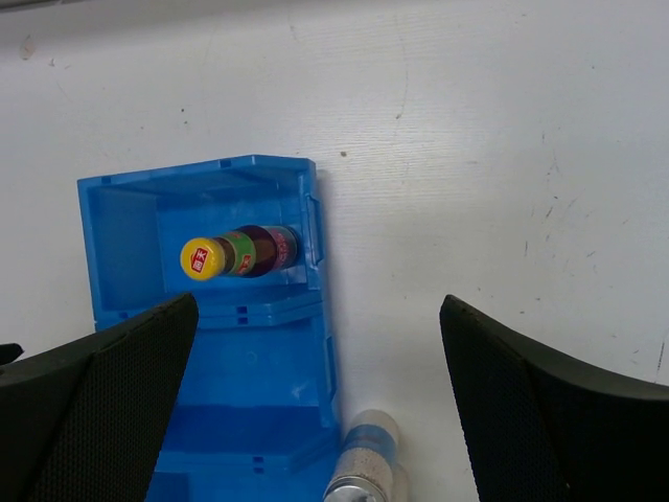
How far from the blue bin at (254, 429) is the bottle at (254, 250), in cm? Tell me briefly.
roughly 21cm
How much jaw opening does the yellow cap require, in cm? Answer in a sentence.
I'd put it at 3cm.
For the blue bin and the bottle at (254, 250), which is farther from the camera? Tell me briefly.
The blue bin.
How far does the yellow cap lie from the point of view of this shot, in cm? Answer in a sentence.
Its depth is about 31cm.
